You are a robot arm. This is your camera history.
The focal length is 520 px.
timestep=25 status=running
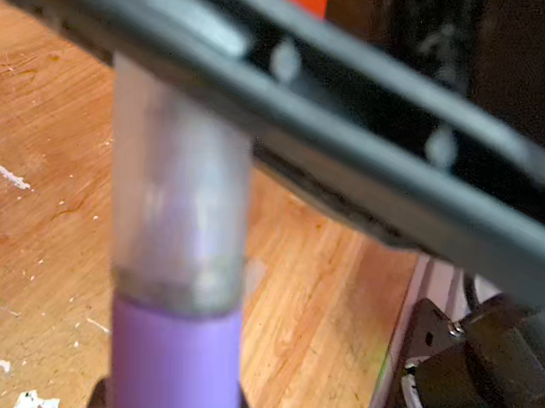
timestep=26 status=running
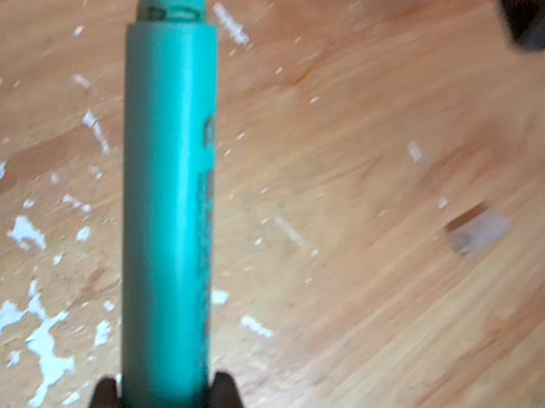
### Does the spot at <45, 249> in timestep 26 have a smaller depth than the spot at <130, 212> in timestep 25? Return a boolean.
False

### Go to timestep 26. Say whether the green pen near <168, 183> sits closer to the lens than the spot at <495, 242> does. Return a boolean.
True

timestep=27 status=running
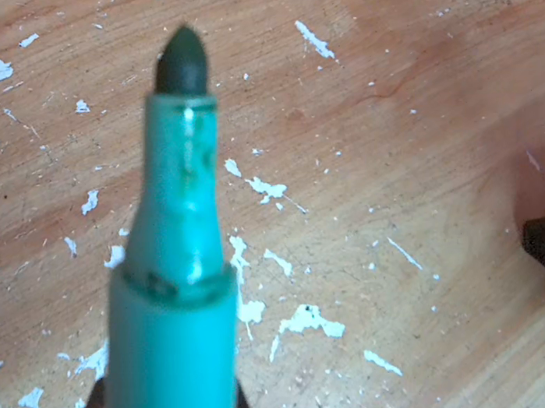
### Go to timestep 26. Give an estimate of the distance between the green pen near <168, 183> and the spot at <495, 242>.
~33.7 cm

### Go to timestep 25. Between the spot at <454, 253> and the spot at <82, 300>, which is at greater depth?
The spot at <82, 300>

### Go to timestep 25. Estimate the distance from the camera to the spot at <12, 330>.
~30.3 cm

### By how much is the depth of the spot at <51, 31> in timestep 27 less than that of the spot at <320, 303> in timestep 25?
23.2 cm

